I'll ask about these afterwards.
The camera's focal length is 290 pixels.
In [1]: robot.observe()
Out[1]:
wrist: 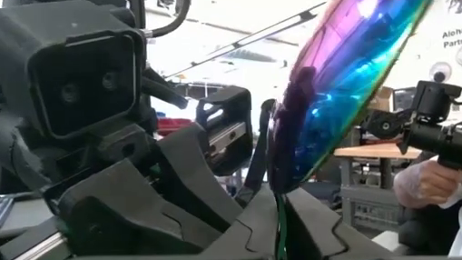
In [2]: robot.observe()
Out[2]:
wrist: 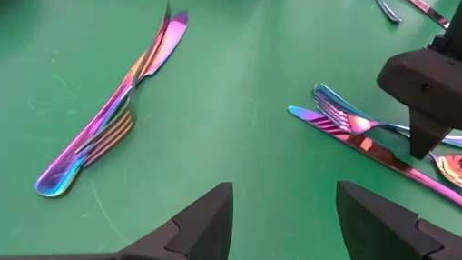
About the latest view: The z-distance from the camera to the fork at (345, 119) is 274 mm.
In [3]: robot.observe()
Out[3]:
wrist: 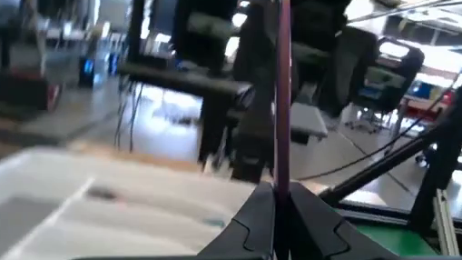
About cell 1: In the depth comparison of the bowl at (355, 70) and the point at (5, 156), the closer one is the bowl at (355, 70).
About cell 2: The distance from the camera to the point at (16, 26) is 280 mm.
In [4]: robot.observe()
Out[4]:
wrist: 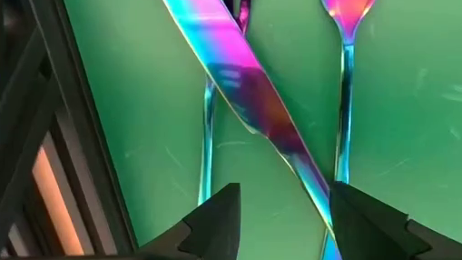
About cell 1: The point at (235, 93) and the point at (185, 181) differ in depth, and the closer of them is the point at (185, 181).
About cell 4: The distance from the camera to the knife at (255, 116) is 119 mm.
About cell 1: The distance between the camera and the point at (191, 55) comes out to 4817 mm.
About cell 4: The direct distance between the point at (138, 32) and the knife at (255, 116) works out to 60 mm.
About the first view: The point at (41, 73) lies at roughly 120 mm from the camera.
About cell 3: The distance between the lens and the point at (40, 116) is 3312 mm.
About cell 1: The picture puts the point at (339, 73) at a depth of 69 mm.
